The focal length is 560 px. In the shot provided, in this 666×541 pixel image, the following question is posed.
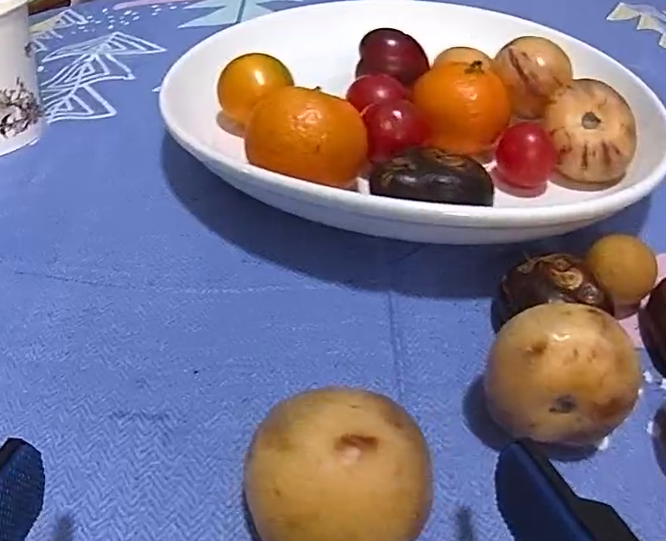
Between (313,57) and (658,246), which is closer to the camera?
(658,246)

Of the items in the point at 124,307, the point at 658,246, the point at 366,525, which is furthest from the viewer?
the point at 658,246

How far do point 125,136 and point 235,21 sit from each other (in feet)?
0.63

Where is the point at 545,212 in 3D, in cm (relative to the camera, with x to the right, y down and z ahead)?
(6.9, -1.9, 16.9)

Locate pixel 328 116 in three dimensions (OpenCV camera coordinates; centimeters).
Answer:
(-0.1, -5.5, 19.6)

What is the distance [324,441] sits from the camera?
11.1 centimetres

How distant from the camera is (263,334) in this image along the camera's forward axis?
0.18 m

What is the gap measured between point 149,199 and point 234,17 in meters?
0.26

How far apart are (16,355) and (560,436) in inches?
6.99

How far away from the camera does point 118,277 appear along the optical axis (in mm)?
201

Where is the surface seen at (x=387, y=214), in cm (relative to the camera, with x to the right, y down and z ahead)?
(1.7, -1.7, 17.2)

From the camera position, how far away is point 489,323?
18.6cm

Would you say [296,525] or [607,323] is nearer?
[296,525]

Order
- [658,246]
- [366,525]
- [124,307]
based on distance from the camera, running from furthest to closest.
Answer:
1. [658,246]
2. [124,307]
3. [366,525]

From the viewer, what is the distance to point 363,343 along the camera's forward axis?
17.9 centimetres

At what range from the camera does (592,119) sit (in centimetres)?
21.7

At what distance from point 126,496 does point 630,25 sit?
57.4 cm

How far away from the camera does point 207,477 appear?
142mm

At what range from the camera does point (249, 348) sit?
0.18 m

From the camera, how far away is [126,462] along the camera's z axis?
0.14 metres

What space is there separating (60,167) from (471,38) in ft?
0.88

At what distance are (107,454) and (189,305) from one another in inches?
2.48
